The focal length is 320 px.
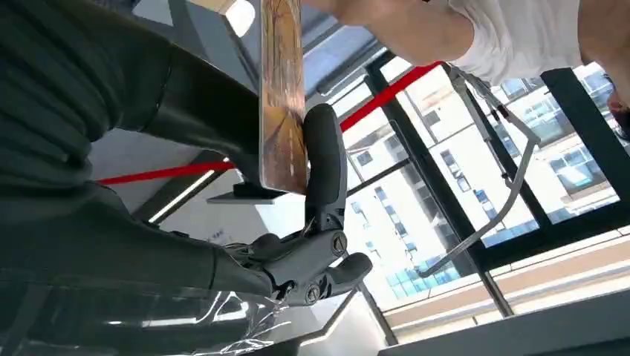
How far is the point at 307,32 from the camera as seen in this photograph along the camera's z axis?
228.1 cm

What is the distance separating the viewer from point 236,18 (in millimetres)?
1710

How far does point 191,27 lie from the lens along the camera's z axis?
1290 millimetres
